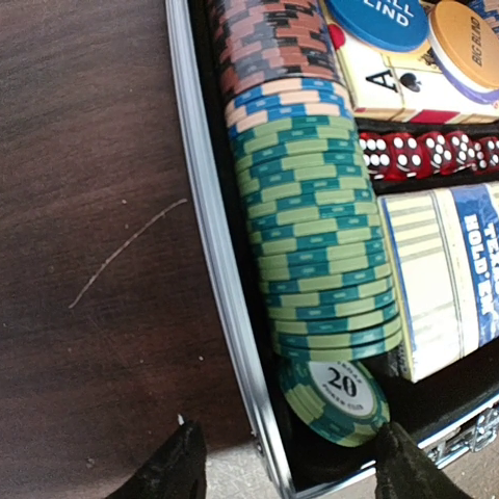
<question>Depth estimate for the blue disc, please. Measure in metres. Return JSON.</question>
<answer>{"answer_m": 0.111}</answer>
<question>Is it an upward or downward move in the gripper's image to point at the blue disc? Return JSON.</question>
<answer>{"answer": "up"}</answer>
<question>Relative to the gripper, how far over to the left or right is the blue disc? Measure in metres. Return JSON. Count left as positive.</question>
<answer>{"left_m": -0.040}</answer>
